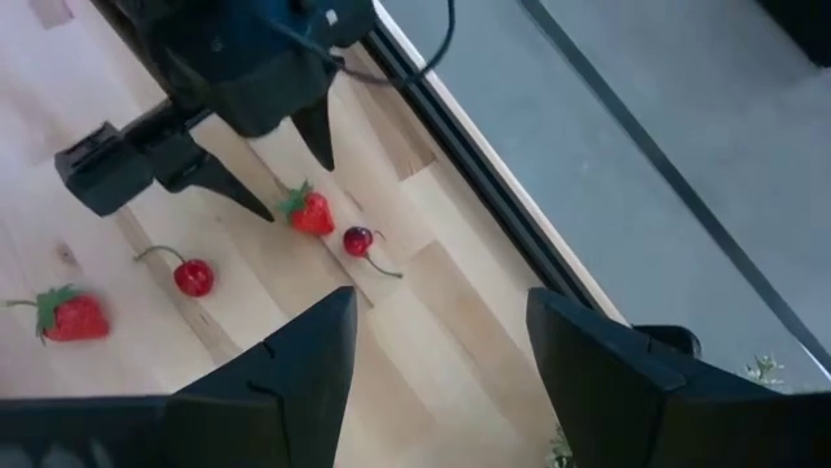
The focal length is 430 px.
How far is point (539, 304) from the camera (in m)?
0.100
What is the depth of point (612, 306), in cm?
36.5
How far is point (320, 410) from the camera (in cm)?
7.3
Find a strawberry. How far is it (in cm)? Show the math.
Location: (307, 212)
Edge pixels: (294, 228), (324, 198)
Size in pixels = sqrt((324 - 294)^2 + (228 - 198)^2) = 42 px
True size ≈ 3.1 cm
Depth = focal length * true size / size in pixels = 430 * 3.1 / 42 = 31.7 cm
